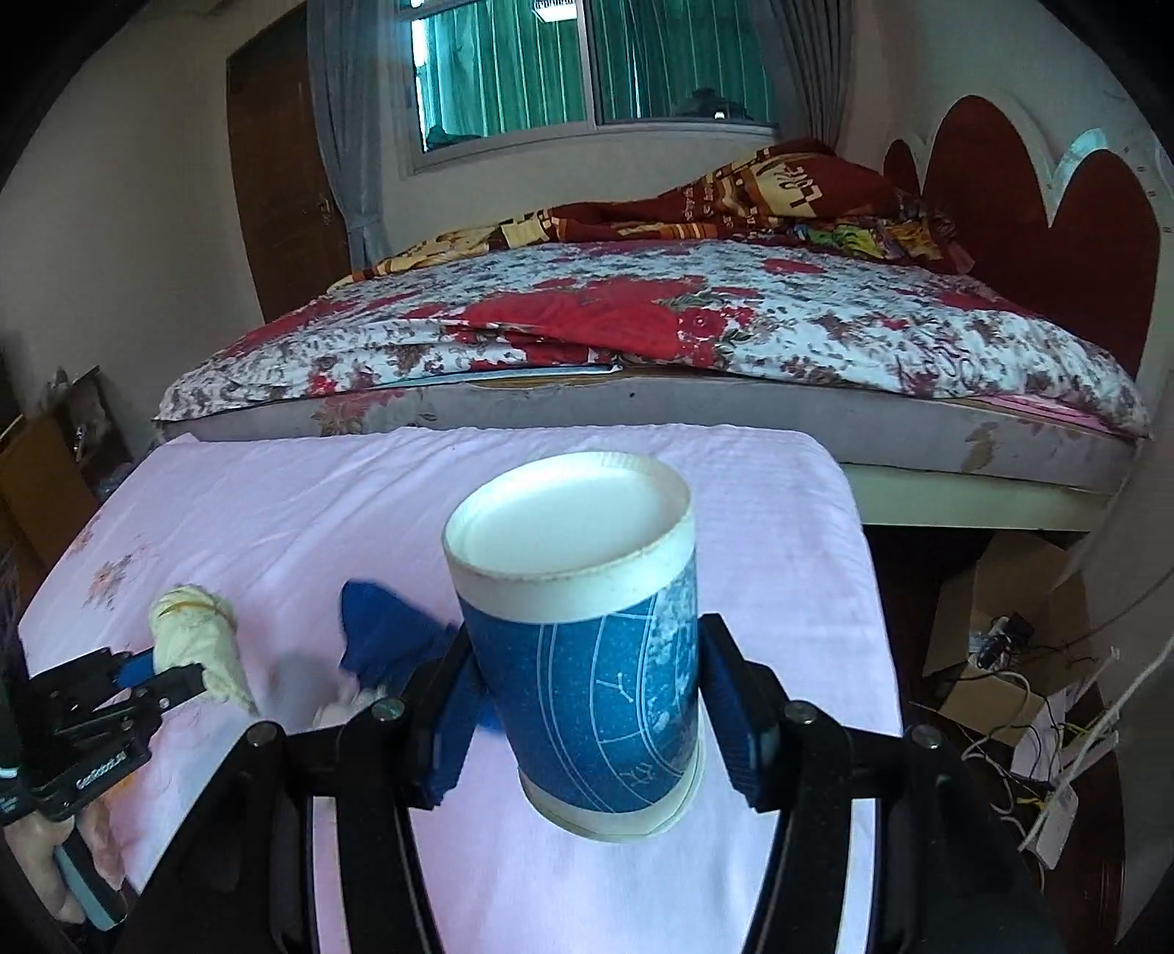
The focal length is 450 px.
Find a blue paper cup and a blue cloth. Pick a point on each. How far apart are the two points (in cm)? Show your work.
Blue paper cup: pixel (572, 568), depth: about 7.4 cm
Blue cloth: pixel (389, 634), depth: about 20.5 cm
Difference in the image plane: about 11.2 cm
Depth difference = 20.5 - 7.4 = 13.1 cm
Total distance = sqrt(difference in the image plane^2 + depth difference^2) = sqrt(11.2^2 + 13.1^2) = 17.2 cm
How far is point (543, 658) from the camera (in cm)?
7.6
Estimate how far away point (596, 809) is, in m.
0.091
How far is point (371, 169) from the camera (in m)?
1.415
